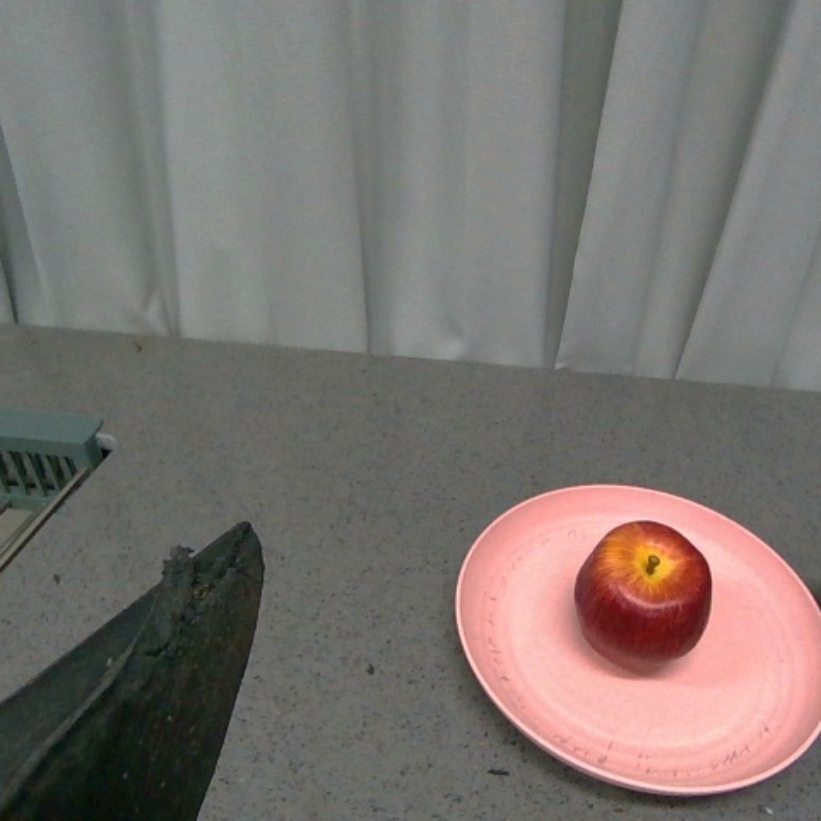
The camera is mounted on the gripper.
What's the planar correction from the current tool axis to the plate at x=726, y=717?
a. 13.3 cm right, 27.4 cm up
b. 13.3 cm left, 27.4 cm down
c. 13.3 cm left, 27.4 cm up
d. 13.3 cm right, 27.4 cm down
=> d
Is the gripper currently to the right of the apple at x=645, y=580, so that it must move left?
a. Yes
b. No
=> b
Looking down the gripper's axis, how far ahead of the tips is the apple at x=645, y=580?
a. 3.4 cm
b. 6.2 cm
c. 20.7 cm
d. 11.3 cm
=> c
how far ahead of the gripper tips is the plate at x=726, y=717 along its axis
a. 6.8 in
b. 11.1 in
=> a
